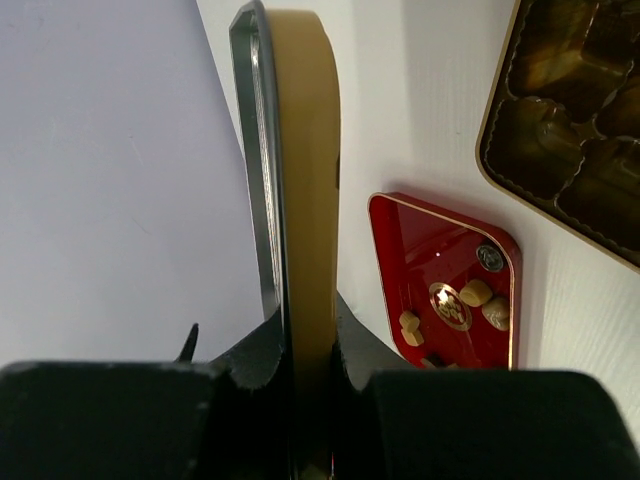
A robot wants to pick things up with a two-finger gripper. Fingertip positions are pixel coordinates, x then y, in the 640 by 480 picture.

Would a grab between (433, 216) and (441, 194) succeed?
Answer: Yes

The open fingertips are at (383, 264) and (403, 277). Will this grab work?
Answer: Yes

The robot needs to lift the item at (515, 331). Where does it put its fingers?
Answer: [[416, 178], [421, 218]]

